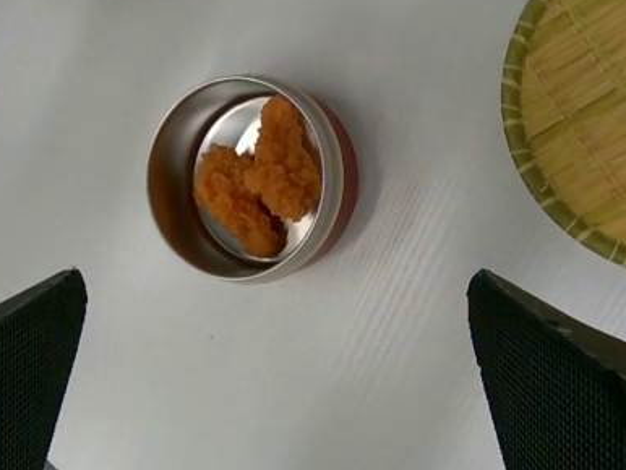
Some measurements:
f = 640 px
Can you tell if the point at column 39, row 91 is closer to the camera than the point at column 438, row 47?
No
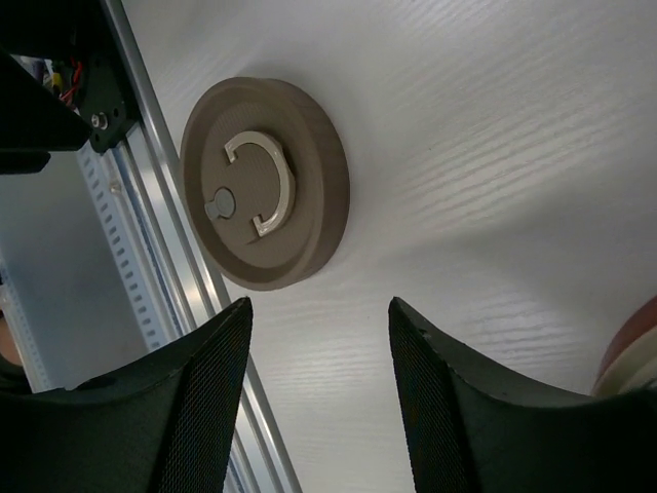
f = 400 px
Can you tell if the point at column 617, row 408 is closer to the camera than the point at column 244, row 113?
Yes
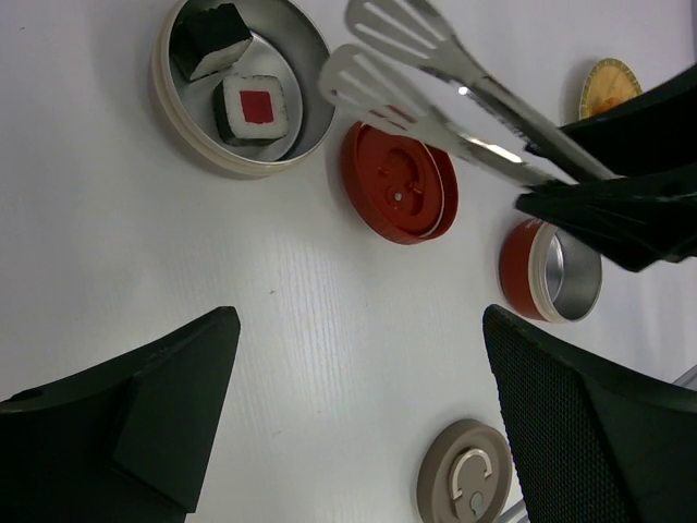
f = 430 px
Can you tell if the point at column 382, row 193 is closer to the camera than the point at column 583, row 290?
Yes
